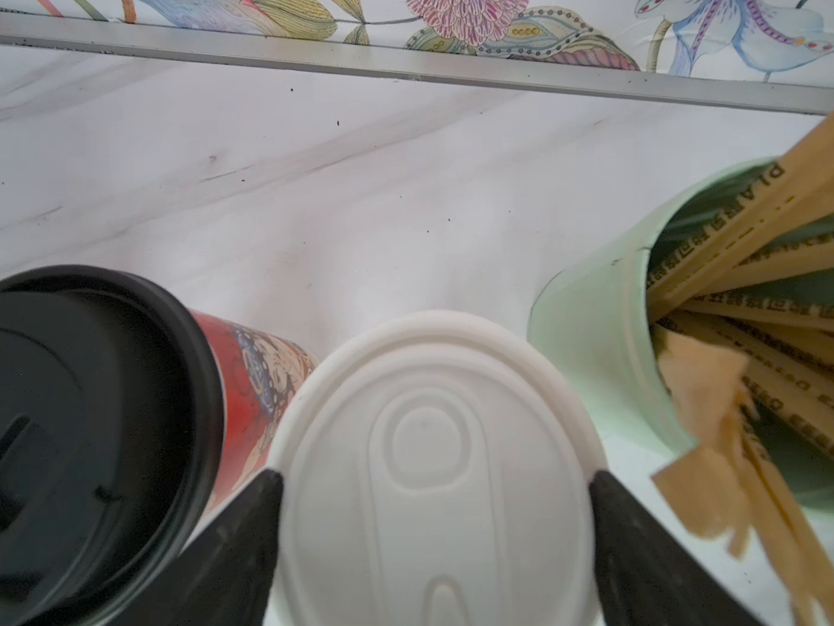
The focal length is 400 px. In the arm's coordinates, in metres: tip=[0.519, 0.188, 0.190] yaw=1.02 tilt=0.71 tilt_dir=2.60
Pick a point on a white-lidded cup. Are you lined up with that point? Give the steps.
White-lidded cup: at (434, 417)
Where the gripper would land if lowered vertically: (434, 497)
Gap right in the picture ≈ 0.000 m
Gap up in the picture ≈ 0.017 m
Picture right, in the arm's axes = (cos(yaw), sin(yaw)) = (cos(1.02), sin(1.02)) = (0.523, 0.852)
Picture up, in the arm's axes = (-sin(yaw), cos(yaw)) = (-0.852, 0.523)
Move = gap right × picture right + gap up × picture up = 0.000 × (0.523, 0.852) + 0.017 × (-0.852, 0.523) = (-0.014, 0.009) m
New position = tip + move = (0.519, 0.188) + (-0.014, 0.009) = (0.505, 0.197) m
Distance to move = √((-0.014)² + 0.009²) = 0.017 m
Lined up (within 0.02 m)? 0.017 < 0.02, so yes
